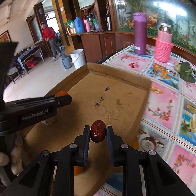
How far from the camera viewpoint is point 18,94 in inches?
68.81

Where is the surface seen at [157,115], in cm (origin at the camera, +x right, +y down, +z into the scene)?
(13.0, 3.6, 16.9)

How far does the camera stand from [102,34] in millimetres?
1162

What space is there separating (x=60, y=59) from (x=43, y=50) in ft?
4.43

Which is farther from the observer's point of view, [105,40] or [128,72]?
[105,40]

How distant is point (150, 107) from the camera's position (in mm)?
187

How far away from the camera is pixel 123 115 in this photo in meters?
0.18

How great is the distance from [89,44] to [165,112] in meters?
1.58

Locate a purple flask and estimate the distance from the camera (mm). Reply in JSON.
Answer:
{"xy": [140, 33], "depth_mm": 308}

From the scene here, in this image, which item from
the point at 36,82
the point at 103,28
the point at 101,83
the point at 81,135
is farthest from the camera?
the point at 36,82

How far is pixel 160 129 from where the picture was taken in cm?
14.7

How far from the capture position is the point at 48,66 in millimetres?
2397

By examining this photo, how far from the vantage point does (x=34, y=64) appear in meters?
2.85

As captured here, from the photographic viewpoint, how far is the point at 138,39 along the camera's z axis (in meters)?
0.34

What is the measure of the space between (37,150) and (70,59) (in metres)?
2.05

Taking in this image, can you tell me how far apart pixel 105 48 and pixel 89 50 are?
12.42 inches

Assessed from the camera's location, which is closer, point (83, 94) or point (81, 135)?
point (81, 135)

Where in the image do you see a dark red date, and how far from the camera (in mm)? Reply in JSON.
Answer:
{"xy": [98, 131], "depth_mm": 110}

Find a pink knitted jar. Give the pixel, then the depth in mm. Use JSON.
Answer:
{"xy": [163, 47], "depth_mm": 270}

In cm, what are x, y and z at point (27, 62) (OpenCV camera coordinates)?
(-279.0, -146.8, 269.5)
